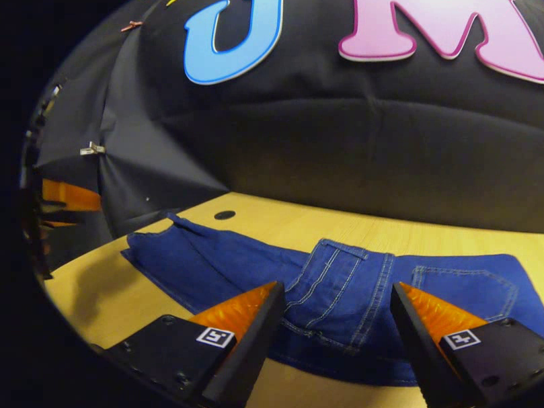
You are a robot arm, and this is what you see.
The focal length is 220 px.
Q1. What distance is the wooden counter @ 468,234 from the camera at?
A1. 262 millimetres.

Q2. What distance is point 427,225 from the camera at?
A2. 325 millimetres.

Q3. What distance is the back pocket @ 464,288 from the camera at?
A3. 144 millimetres.

Q4. What distance is the jeans @ 333,288 from the camera at?
A4. 203 millimetres.

